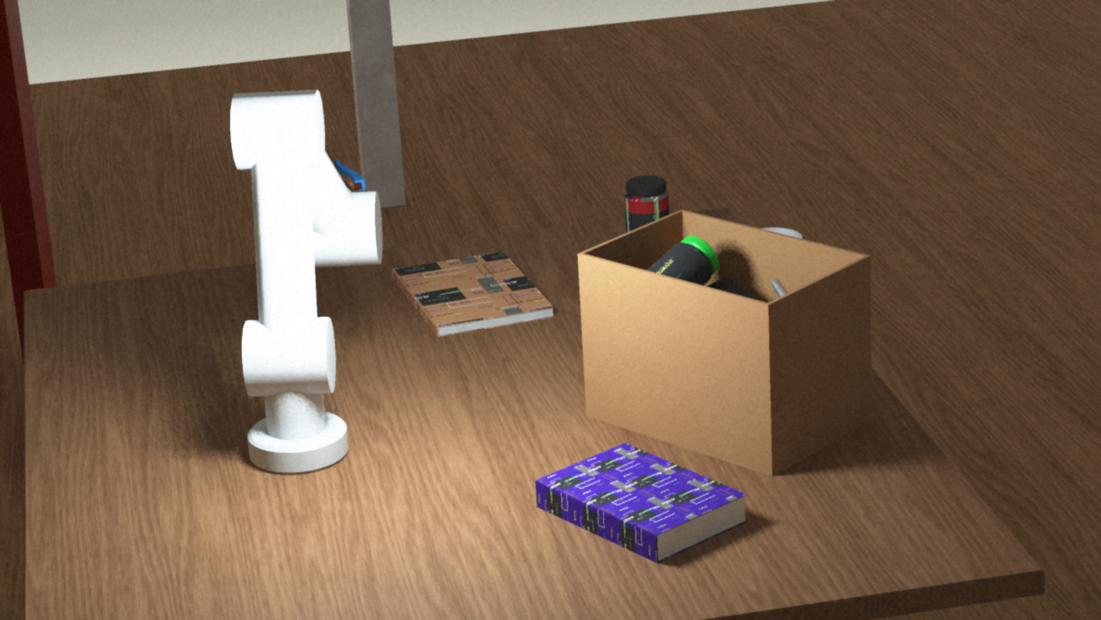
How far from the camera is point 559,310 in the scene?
3.48m

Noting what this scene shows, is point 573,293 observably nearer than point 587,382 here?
No

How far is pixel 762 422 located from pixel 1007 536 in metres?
0.33

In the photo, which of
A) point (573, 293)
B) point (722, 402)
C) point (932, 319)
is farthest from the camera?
point (932, 319)

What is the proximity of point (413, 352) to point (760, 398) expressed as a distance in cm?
63.0

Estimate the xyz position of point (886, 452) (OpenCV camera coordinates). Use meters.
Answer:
(0.407, 0.173, 2.987)

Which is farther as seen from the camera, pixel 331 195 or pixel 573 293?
pixel 573 293

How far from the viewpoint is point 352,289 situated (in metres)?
3.61

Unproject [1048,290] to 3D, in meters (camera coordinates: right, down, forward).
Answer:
(1.105, -0.043, 5.465)

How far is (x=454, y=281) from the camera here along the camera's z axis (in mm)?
3571

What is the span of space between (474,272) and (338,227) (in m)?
0.52

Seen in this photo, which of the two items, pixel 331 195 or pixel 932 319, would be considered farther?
pixel 932 319

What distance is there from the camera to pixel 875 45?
7.39 meters

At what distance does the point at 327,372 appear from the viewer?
9.799 ft

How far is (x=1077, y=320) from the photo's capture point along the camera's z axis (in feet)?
17.37

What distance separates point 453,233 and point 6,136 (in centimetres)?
166.2

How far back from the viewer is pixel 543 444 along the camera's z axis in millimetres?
3062

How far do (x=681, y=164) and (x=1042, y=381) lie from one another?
166.5 centimetres

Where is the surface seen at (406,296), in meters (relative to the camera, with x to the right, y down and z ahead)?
(-0.207, -0.020, 3.561)

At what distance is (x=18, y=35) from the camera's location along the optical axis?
4982 mm

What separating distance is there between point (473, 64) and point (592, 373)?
4412mm

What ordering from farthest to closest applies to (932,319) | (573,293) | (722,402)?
(932,319), (573,293), (722,402)

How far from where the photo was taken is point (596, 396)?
3113 millimetres
